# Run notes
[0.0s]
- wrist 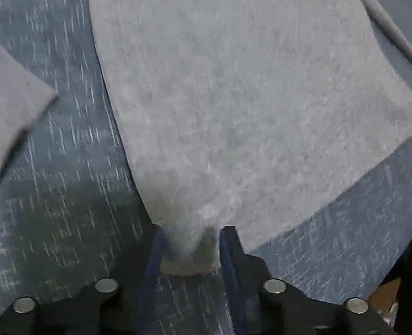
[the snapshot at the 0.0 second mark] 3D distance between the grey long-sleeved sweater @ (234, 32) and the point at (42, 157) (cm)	15.7
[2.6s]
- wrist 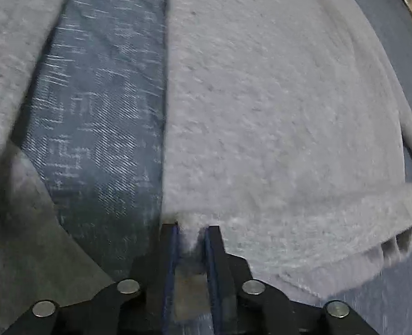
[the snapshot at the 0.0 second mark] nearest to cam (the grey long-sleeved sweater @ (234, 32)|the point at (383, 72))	grey long-sleeved sweater @ (234, 32)
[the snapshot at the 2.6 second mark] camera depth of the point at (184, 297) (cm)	14.8
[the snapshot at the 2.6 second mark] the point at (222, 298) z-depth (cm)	7.8
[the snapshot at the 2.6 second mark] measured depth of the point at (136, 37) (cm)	17.3
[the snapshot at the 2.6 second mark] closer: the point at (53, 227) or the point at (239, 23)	point at (53, 227)
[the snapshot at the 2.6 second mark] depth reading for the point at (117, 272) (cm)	13.7
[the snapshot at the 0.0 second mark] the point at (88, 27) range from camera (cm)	14.2
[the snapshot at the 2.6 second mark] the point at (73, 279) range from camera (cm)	12.4
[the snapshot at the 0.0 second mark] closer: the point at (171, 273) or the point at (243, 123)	point at (171, 273)
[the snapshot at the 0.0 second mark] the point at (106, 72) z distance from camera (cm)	14.2
